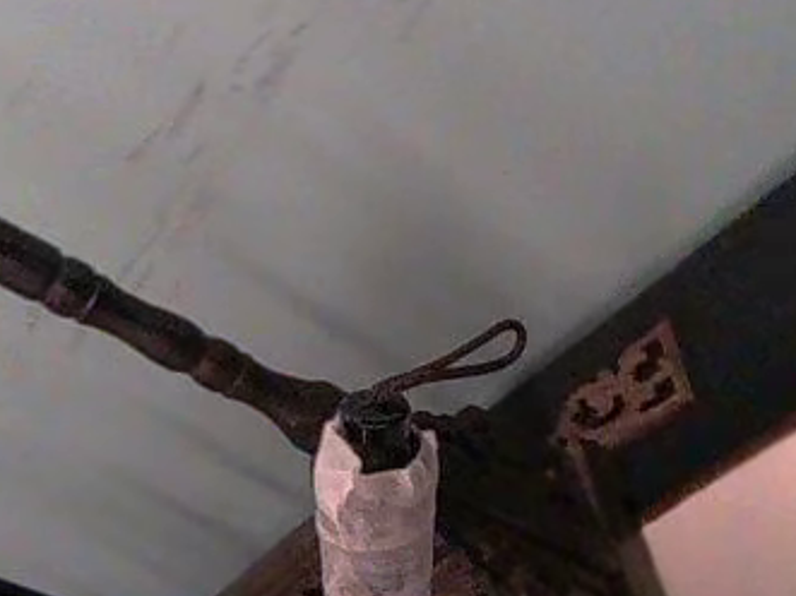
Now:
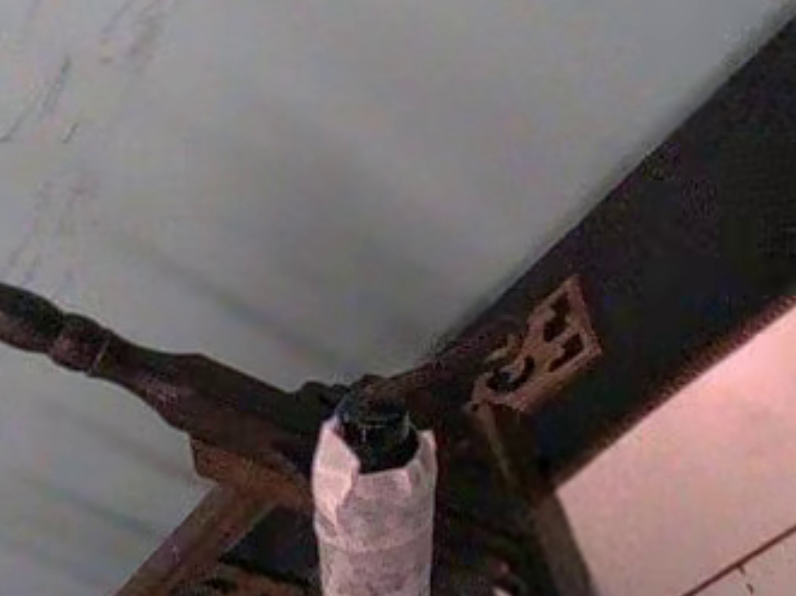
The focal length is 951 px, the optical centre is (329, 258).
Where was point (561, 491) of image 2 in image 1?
[647, 531]
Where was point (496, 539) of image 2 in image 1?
[583, 572]
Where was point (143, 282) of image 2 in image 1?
[246, 296]
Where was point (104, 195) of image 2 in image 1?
[220, 213]
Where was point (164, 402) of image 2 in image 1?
[292, 425]
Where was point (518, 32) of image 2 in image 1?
[633, 83]
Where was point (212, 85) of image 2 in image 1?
[334, 116]
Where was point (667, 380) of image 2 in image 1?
[761, 433]
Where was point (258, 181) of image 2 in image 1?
[367, 209]
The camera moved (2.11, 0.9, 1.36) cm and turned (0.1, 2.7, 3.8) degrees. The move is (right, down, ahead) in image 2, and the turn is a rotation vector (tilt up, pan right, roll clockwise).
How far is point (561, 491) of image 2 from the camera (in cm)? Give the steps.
In image 1: (647, 531)
Lens distortion: small
Corrected for the turn = (647, 531) rotated by (-0.1, -2.7, -3.8) degrees = (615, 509)
Shift in x = 615 − 561 = 54 px
Pixels from centre = 615 − 329 = 286 px
Depth = (focal length × move right − pixels from centre × move ahead) ÷ shift = (951 × 2.11 − 286 × 1.36) ÷ 54 = (2006.61 − 388.96) ÷ 54 = 1617.65 ÷ 54 = 30.0 cm
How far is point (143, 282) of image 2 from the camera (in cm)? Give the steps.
In image 1: (246, 296)
Lens distortion: small
Corrected for the turn = (246, 296) rotated by (-0.1, -2.7, -3.8) degrees = (203, 305)
Shift in x = 203 − 143 = 60 px
Pixels from centre = 203 − 329 = -126 px
Depth = (focal length × move right − pixels from centre × move ahead) ÷ shift = (951 × 2.11 − (-126) × 1.36) ÷ 60 = (2006.61 − (-171.36)) ÷ 60 = 2177.97 ÷ 60 = 36.3 cm
